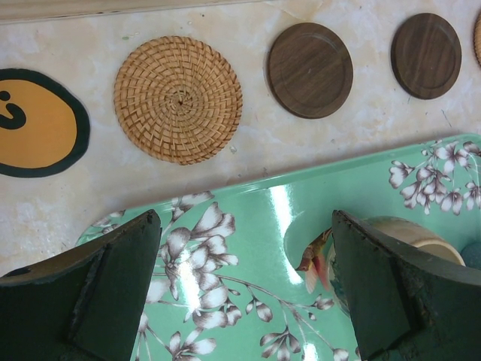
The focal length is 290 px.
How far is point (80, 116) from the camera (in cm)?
23.3
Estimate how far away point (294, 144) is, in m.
0.284
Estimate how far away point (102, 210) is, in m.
0.243
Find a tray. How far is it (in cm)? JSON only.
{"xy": [236, 302], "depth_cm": 27.3}
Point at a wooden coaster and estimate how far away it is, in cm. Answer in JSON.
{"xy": [310, 64], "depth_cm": 27.8}
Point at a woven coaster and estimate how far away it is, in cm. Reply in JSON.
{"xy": [177, 93], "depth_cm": 24.8}
